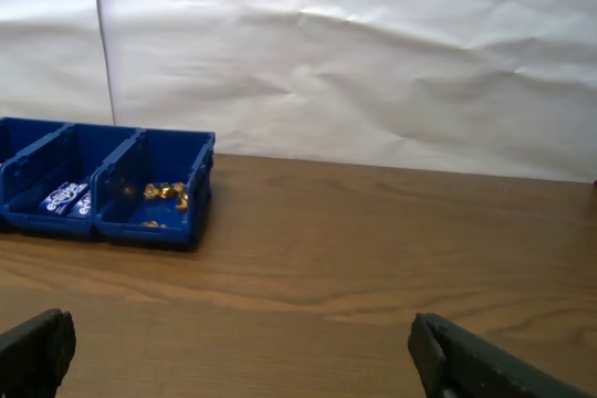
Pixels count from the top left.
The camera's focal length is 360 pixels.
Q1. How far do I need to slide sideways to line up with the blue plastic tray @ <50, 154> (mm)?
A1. 241 mm left

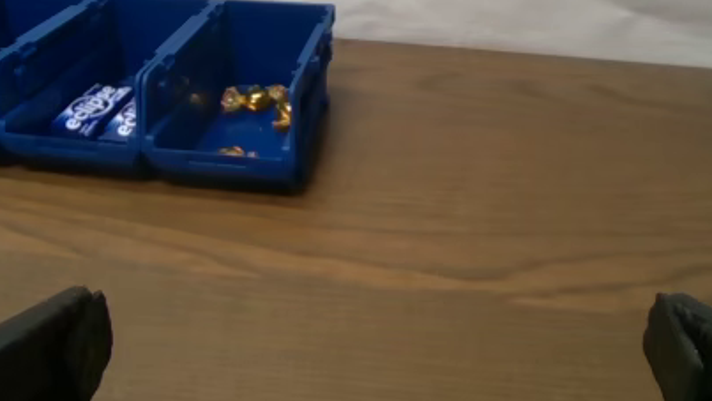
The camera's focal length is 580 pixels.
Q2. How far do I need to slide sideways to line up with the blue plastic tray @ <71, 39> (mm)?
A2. 241 mm left

